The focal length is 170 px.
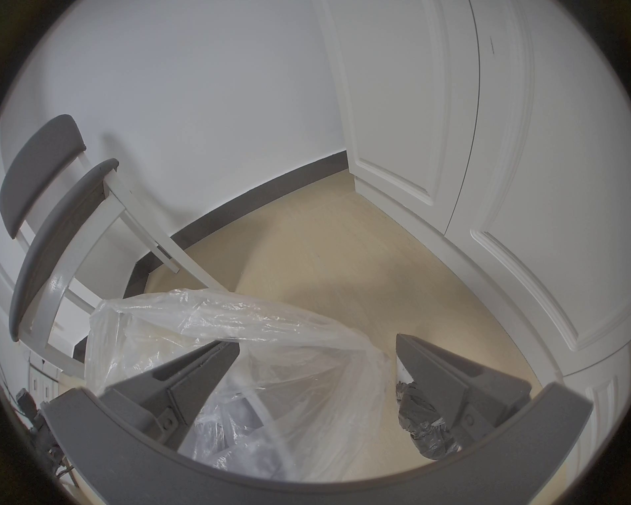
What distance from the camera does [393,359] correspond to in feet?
0.91

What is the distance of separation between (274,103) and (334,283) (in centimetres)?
64.7

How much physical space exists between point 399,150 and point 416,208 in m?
0.14

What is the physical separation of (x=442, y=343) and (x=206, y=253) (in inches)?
31.65

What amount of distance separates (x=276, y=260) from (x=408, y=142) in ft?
1.50

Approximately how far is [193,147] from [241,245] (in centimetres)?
40.8

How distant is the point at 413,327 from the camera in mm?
304

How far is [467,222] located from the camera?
24.8 cm

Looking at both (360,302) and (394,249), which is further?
(394,249)

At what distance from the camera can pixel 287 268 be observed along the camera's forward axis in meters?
0.48

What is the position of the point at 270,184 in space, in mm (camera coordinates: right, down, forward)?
(-192, -293, 697)

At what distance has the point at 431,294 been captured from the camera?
0.34 metres

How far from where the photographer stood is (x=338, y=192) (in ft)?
2.21

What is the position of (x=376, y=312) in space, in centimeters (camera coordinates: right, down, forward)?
(13.1, 13.0, 34.6)

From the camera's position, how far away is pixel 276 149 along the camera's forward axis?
61.0cm

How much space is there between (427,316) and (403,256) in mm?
164

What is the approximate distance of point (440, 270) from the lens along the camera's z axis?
364mm

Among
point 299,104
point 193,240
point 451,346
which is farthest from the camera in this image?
point 193,240

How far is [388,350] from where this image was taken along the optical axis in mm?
290

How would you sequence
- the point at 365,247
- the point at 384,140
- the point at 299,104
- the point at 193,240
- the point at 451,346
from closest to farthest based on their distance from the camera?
the point at 451,346, the point at 384,140, the point at 365,247, the point at 299,104, the point at 193,240

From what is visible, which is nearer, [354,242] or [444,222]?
[444,222]

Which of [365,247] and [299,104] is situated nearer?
[365,247]

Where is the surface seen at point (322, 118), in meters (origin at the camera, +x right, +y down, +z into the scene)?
(0.027, -0.544, 0.587)
